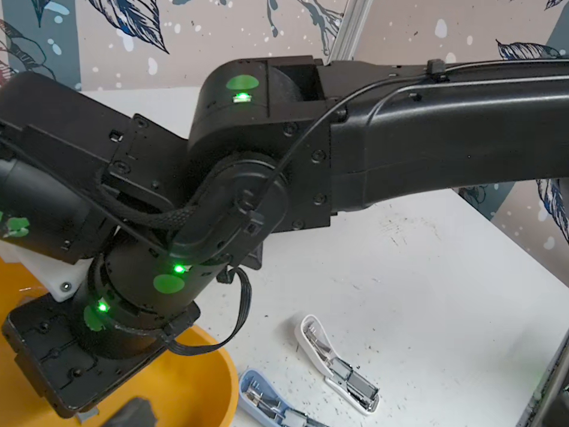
1. is the point at column 219, row 364 further away than 0.2 m from cam
Yes or no?
yes
2. The point at column 303, row 277 or the point at column 37, row 331: which one is nearer the camera?
the point at column 37, row 331
3. Need to know the nearer one: the point at column 396, row 286 or the point at column 99, row 414.
the point at column 99, row 414
4. Please determine how far apart the point at column 99, row 414 and the point at column 303, row 277 are. (Unit: meters)
0.24 m
